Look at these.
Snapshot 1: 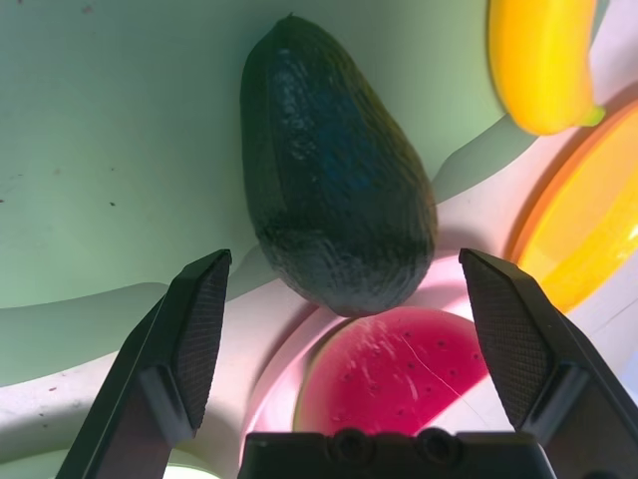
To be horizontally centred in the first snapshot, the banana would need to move left.
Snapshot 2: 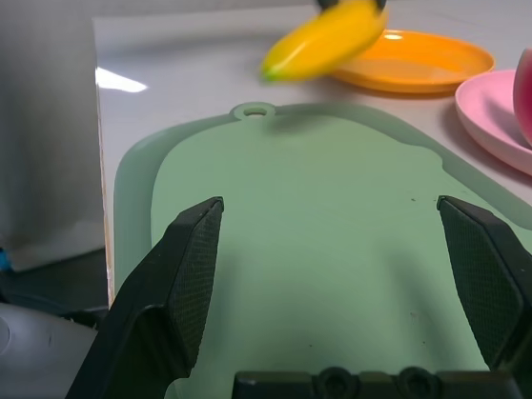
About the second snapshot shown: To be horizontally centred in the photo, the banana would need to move left.
